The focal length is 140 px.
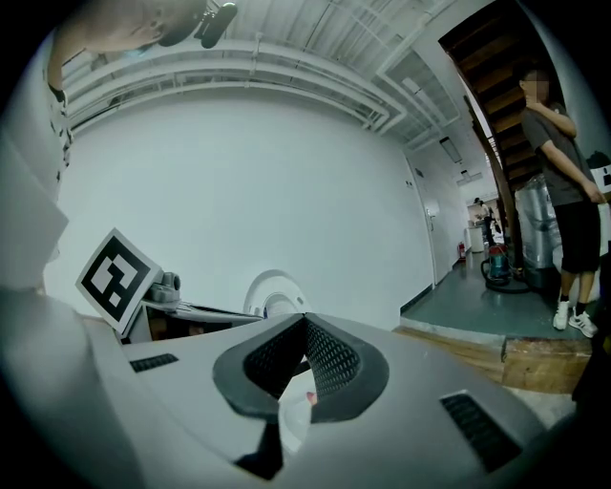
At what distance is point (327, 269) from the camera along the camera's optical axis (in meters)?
0.98

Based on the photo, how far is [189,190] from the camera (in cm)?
72.4

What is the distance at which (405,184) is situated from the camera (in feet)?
5.31

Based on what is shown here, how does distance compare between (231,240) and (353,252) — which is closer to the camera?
(231,240)

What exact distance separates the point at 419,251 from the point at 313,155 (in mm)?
1635

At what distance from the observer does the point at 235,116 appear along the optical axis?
0.90 m

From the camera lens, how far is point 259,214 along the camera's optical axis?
869 millimetres

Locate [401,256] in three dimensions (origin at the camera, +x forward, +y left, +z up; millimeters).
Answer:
(1329, -1005, -145)

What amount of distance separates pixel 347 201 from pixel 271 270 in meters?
0.83

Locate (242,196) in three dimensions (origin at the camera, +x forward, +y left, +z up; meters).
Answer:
(0.844, 0.393, 0.291)

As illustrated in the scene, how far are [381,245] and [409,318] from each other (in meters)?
0.79

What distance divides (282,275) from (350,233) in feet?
2.08

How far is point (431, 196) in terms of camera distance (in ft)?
6.32

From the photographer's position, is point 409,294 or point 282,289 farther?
point 409,294

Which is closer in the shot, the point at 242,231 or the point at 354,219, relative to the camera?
the point at 242,231

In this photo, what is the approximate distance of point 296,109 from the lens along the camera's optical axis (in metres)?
1.15

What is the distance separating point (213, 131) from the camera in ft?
2.68

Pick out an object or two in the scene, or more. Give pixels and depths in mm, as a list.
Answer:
- seat (276, 292): 764 mm
